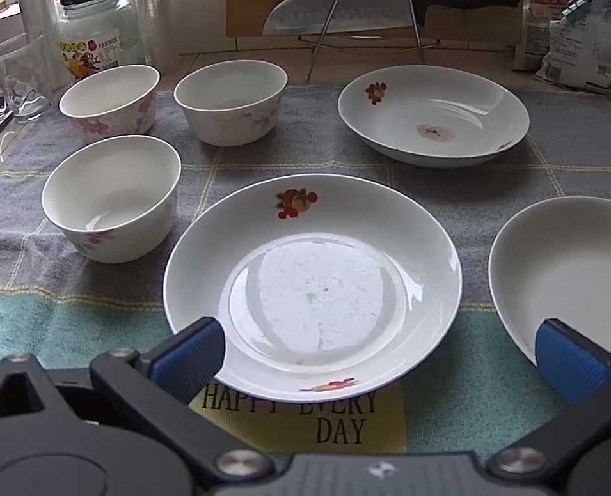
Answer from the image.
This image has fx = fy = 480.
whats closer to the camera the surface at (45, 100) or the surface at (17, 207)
The surface at (17, 207).
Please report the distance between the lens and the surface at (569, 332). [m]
About 0.116m.
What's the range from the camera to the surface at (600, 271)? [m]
About 0.288m.
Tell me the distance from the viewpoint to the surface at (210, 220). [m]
About 0.319m.
